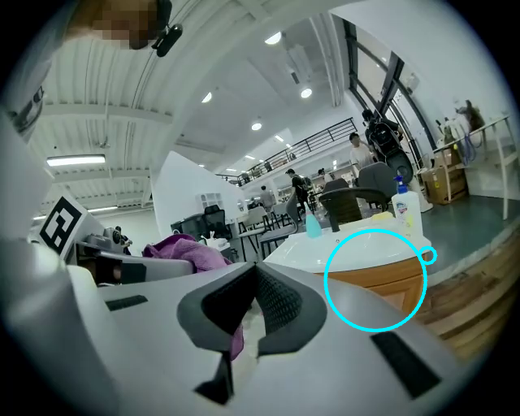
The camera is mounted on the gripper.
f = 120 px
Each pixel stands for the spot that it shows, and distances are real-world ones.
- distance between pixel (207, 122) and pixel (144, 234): 488 cm
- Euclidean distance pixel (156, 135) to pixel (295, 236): 265 cm
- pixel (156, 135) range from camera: 165 cm
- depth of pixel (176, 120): 144 cm
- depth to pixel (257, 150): 634 cm
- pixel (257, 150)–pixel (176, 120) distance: 530 cm
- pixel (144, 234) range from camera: 337 cm
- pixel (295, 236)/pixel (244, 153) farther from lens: Pixel (244, 153)
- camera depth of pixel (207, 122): 420 cm
